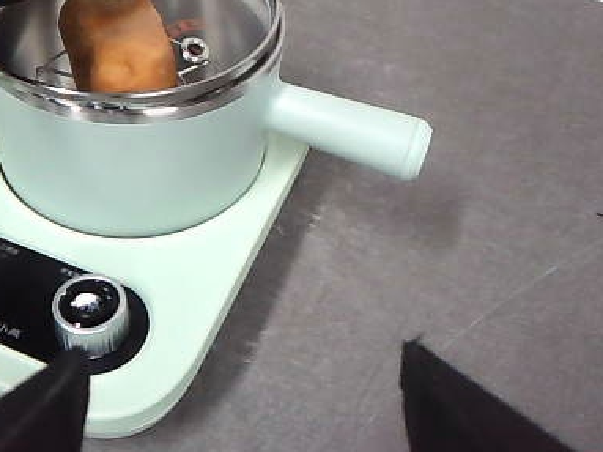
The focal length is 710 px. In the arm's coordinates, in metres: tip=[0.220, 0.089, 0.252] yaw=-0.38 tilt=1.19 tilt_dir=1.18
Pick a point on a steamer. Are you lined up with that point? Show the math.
Steamer: at (139, 159)
Spot straight below the gripper: below the image
Error right in the image ≈ -0.047 m
Error up in the image ≈ 0.187 m
Image right, in the arm's axes = (cos(yaw), sin(yaw)) = (cos(-0.38), sin(-0.38)) = (0.929, -0.371)
Image up, in the arm's axes = (-sin(yaw), cos(yaw)) = (0.371, 0.929)
Move = error right × image right + error up × image up = -0.047 × (0.929, -0.371) + 0.187 × (0.371, 0.929) = (0.026, 0.191) m
Target = tip + move = (0.220, 0.089) + (0.026, 0.191) = (0.246, 0.280) m
Length of the move = √(0.026² + 0.191²) = 0.193 m
Lined up (within 0.02 m)? 0.193 ≥ 0.02, so no
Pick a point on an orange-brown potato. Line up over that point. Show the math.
Orange-brown potato: at (118, 44)
Spot straight below the gripper: below the image
Error right in the image ≈ -0.059 m
Error up in the image ≈ 0.238 m
Image right, in the arm's axes = (cos(yaw), sin(yaw)) = (cos(-0.38), sin(-0.38)) = (0.929, -0.371)
Image up, in the arm's axes = (-sin(yaw), cos(yaw)) = (0.371, 0.929)
Move = error right × image right + error up × image up = -0.059 × (0.929, -0.371) + 0.238 × (0.371, 0.929) = (0.033, 0.243) m
Target = tip + move = (0.220, 0.089) + (0.033, 0.243) = (0.253, 0.332) m
Length of the move = √(0.033² + 0.243²) = 0.245 m
Lined up before the move (within 0.02 m)? 0.245 ≥ 0.02, so no
